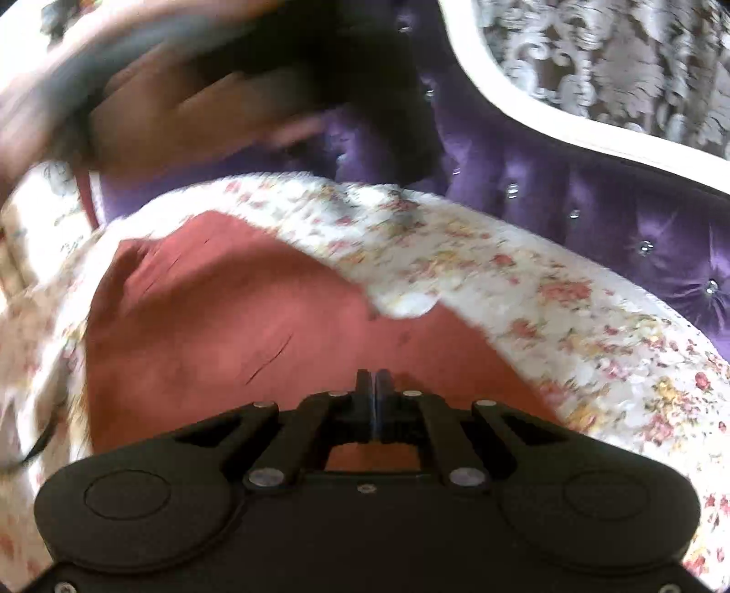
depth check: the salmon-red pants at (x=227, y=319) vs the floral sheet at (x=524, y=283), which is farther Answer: Probably the floral sheet.
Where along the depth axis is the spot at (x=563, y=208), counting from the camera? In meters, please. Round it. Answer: Estimated at 0.36 meters.
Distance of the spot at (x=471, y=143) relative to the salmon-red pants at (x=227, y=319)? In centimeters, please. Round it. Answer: Just about 40 centimeters.
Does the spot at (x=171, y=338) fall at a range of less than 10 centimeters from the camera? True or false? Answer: false
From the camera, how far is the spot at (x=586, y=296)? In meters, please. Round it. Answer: I'd estimate 0.29 meters.
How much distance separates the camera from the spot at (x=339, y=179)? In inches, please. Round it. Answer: I'd say 23 inches.
